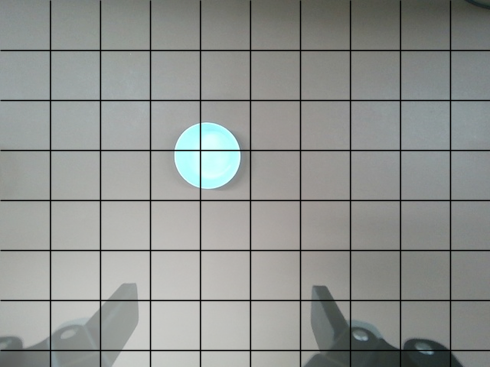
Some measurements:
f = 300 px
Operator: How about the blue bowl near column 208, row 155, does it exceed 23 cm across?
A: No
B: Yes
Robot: A: No
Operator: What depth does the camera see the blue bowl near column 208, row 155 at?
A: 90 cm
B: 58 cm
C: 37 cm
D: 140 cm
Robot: B: 58 cm
